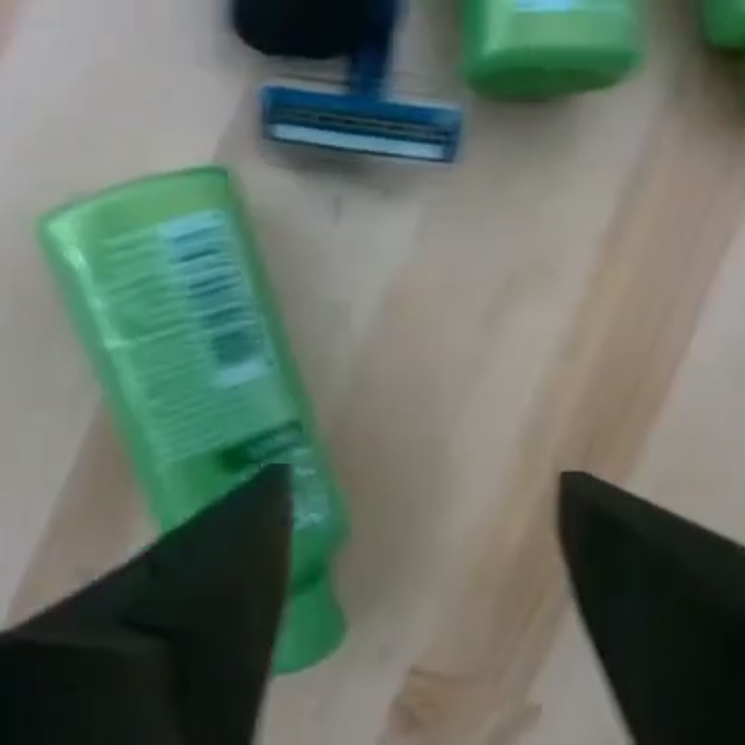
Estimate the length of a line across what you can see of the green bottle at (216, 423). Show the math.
True size ≈ 3.5 cm
Edge pixels: (129, 459), (303, 389)
Size in the image = sqrt((303 - 129)^2 + (459 - 389)^2) = 188 px
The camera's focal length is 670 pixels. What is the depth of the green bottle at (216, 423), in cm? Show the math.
Depth = focal length * true size / size in the image = 670 * 3.5 / 188 = 12.5 cm
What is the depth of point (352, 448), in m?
0.156
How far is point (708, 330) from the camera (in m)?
0.176
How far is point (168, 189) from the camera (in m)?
0.118
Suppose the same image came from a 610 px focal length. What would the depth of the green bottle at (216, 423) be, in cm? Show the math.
Depth = focal length * true size / size in the image = 610 * 3.5 / 188 = 11.4 cm
